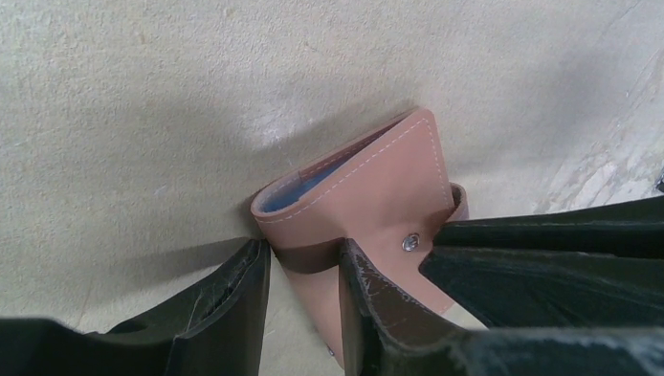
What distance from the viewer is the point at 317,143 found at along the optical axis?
14.7 cm

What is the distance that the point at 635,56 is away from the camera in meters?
0.22

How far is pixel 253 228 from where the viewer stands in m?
0.15

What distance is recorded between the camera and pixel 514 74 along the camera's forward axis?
18.2 centimetres

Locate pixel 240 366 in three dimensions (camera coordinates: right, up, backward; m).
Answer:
(-0.021, -0.040, -0.093)

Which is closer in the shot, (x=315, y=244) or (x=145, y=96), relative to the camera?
(x=145, y=96)

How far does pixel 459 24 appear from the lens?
0.15m

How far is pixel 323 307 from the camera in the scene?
163 millimetres

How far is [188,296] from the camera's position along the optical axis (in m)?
0.09

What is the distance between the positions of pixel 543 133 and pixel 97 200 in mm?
205

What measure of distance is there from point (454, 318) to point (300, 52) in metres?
0.19

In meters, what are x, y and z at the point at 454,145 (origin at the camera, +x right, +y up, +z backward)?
(0.055, 0.019, -0.183)

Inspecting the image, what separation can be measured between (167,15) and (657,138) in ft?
1.05

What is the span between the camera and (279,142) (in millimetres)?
139

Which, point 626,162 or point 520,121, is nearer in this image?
point 520,121

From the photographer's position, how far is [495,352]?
0.03m

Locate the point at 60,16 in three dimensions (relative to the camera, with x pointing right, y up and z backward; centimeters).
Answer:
(-6.4, 4.1, -9.4)

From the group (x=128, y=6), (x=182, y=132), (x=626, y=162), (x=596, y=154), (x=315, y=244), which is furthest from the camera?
(x=626, y=162)

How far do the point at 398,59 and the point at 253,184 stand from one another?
6.8 cm

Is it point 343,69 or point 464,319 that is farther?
point 464,319

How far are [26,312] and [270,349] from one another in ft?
0.31

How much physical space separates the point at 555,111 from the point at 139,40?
195 millimetres

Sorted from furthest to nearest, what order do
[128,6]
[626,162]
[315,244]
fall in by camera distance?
[626,162] → [315,244] → [128,6]
